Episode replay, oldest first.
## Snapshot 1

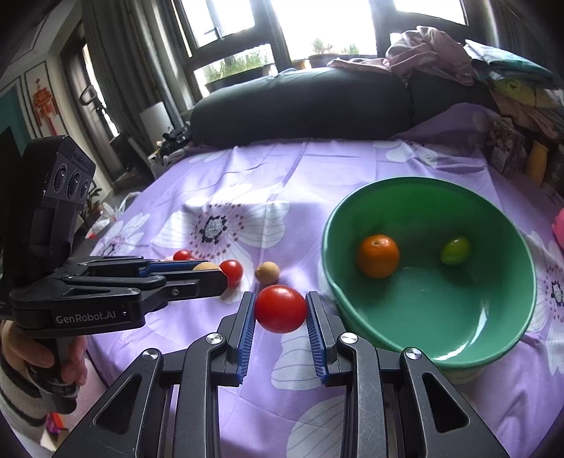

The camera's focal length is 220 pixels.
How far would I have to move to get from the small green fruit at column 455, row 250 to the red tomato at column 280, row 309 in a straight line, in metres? 0.206 meters
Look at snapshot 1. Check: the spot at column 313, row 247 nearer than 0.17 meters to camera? no
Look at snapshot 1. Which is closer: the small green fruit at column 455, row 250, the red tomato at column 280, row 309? the red tomato
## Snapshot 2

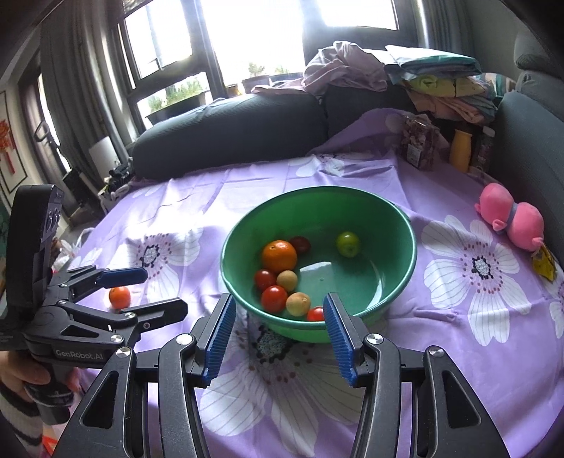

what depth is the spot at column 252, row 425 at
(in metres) 0.147 meters
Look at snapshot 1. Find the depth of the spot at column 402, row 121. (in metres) 0.445 meters
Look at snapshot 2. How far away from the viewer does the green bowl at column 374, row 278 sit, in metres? 0.245 meters
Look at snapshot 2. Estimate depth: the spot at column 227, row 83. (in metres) 1.046 meters
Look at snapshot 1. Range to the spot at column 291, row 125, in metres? 0.562 meters
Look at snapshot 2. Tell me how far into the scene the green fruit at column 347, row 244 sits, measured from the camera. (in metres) 0.270 meters
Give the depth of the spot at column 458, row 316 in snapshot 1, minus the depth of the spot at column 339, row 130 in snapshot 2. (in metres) -0.396 meters
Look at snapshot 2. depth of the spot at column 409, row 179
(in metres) 0.414 meters
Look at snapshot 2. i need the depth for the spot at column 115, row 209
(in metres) 0.597 meters
